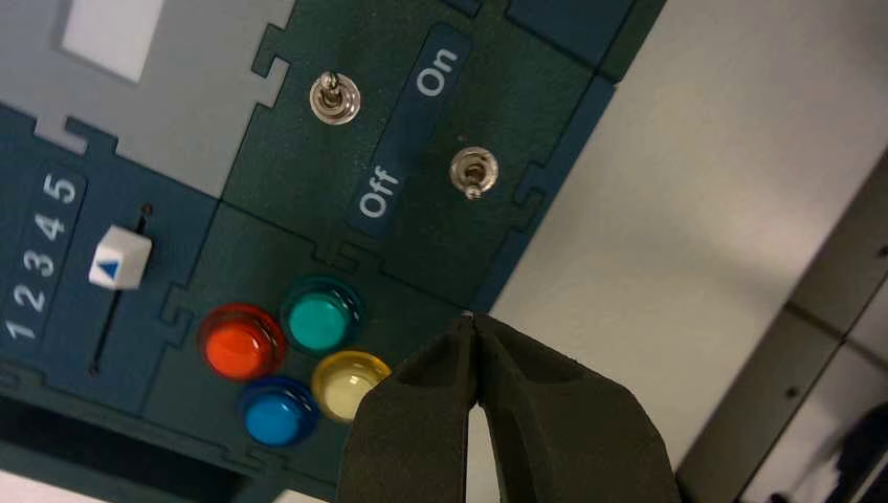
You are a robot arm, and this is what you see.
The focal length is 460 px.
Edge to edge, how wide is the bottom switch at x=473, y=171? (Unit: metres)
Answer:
0.018 metres.
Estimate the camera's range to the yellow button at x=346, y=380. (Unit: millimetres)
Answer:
179 millimetres.
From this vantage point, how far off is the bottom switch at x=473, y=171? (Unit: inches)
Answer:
6.4 inches.
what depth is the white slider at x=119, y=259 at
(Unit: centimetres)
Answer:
15.1 centimetres.
